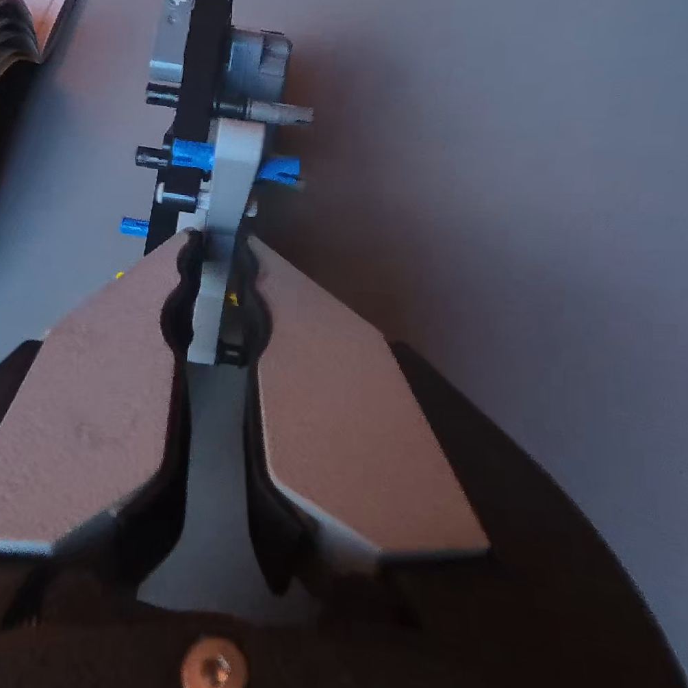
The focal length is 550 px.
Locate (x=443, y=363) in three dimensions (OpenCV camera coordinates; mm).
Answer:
(27, 4, 176)

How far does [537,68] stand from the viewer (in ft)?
0.70

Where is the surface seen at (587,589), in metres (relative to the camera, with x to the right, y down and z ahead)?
(0.025, 0.026, 0.071)

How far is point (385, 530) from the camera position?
0.234 ft

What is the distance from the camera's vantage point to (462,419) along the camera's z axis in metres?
0.09

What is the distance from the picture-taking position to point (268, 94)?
13.8cm

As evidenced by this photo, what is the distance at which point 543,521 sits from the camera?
3.02 inches

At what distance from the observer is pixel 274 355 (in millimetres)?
93

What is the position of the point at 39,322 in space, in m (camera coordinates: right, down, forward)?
(-0.095, -0.007, 0.155)

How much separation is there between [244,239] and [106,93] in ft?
0.36

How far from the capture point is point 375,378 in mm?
92

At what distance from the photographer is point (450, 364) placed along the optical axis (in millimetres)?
176

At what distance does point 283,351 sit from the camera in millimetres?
93
